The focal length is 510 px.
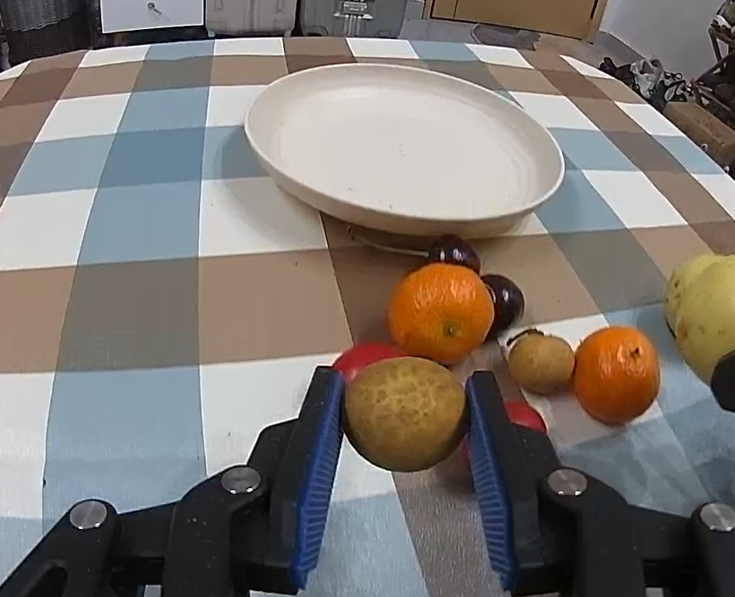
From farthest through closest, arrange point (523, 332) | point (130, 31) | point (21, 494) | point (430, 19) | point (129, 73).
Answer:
point (430, 19)
point (130, 31)
point (129, 73)
point (523, 332)
point (21, 494)

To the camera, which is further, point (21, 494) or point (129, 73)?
point (129, 73)

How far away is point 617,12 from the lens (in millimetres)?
2567

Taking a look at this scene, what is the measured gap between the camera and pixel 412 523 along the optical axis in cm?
19.6

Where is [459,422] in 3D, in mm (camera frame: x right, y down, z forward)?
(21, 29, 115)

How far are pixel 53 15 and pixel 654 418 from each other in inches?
78.80

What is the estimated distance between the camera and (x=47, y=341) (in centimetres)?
22.8

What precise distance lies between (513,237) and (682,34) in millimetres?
2668

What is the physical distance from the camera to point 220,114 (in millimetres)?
391

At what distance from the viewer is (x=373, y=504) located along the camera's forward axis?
199 millimetres

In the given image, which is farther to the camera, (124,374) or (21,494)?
(124,374)

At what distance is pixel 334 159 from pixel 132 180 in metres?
0.146

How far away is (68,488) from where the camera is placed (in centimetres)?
18.1

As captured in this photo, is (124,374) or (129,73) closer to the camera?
(124,374)

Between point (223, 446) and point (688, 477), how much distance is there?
0.755 ft

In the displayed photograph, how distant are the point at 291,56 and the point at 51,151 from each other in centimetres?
26.9

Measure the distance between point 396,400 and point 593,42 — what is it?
3.400 m

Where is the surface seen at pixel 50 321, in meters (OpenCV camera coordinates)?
(-0.170, 0.016, 0.236)

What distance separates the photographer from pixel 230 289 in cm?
26.9

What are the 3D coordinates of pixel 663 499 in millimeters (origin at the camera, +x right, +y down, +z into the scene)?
(145, 105, 210)

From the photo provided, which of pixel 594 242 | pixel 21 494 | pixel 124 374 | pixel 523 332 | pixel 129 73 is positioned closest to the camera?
pixel 21 494

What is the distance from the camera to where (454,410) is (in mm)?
115

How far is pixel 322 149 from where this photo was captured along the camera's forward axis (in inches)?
14.32
